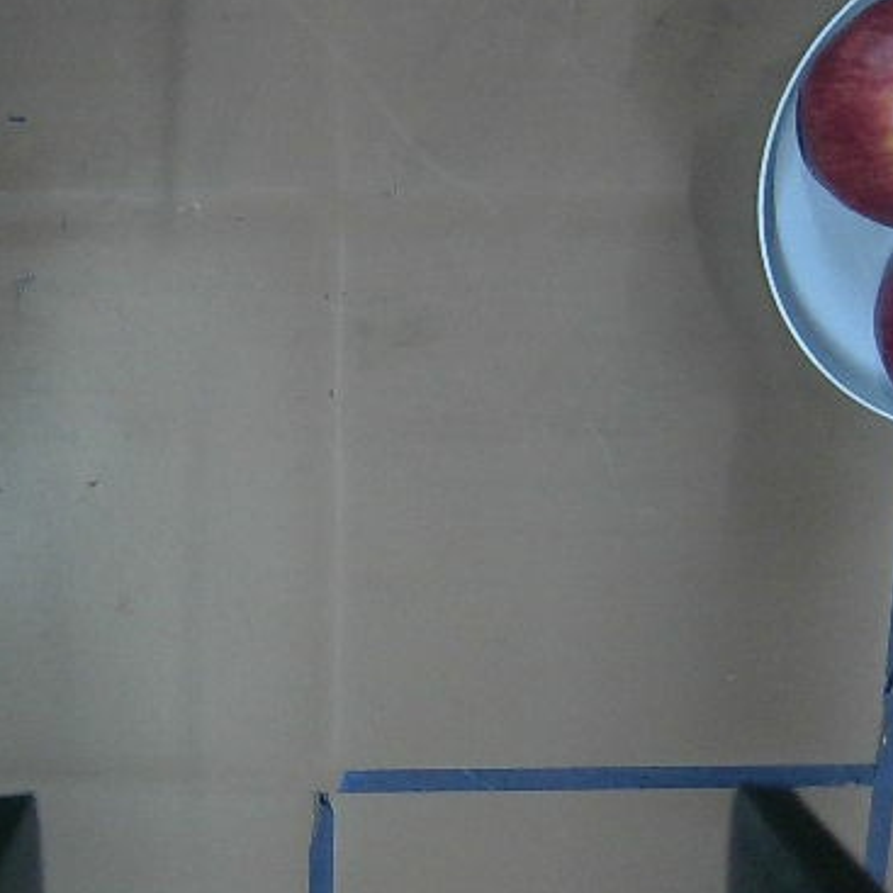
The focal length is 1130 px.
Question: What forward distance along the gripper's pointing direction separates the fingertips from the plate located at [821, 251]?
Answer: 0.282 metres.

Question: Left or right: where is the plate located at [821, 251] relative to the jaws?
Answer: Right.

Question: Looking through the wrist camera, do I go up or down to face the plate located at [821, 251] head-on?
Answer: Up.

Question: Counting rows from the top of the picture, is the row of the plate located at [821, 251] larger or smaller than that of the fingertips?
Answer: Smaller.

